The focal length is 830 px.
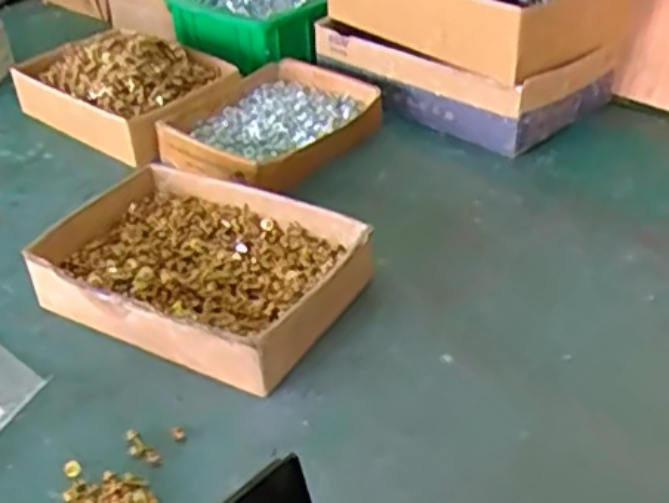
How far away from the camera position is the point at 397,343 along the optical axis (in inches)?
21.86

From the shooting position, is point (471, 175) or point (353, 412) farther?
point (471, 175)

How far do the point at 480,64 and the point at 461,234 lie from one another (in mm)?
170

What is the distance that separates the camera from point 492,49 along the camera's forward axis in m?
0.704

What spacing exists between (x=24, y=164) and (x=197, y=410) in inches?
14.62

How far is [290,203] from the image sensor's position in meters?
0.617

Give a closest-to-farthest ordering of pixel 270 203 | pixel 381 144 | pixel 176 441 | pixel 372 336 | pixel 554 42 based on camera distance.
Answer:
pixel 176 441
pixel 372 336
pixel 270 203
pixel 554 42
pixel 381 144

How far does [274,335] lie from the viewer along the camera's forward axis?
50.5 cm

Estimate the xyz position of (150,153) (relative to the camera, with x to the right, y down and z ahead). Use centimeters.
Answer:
(-16.3, -8.7, 72.8)

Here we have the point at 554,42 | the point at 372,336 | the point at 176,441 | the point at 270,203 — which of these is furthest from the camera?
the point at 554,42

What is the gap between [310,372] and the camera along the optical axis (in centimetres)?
53.1

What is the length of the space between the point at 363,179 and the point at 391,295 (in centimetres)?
15.8

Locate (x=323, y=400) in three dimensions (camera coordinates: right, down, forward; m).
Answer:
(-0.007, 0.092, 0.512)

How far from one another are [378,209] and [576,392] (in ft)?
0.775

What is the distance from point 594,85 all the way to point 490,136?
0.122 metres

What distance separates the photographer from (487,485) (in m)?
0.453

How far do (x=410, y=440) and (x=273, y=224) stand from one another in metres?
0.213

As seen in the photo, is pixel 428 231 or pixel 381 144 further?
pixel 381 144

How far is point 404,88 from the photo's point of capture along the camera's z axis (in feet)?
2.587

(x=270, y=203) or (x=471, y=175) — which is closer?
(x=270, y=203)

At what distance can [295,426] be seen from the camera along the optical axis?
0.492m

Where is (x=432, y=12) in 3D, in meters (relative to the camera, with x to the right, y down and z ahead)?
(0.086, -0.210, 0.724)

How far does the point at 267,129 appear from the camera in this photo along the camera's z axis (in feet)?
2.469
